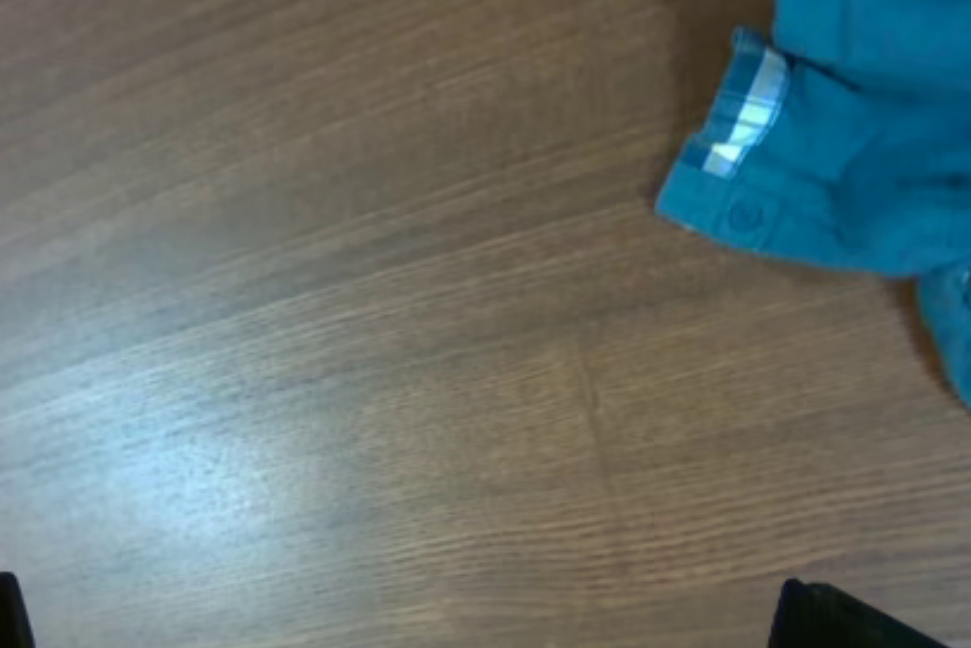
> Sideways distance, fingertips to the blue garment seen at <941, 144>? (in cm)
From here, 16.5 centimeters right.
> What's the approach-axis offset to the blue garment seen at <941, 144> from the fingertips? (in cm)
Roughly 17.5 centimeters ahead of the tips.
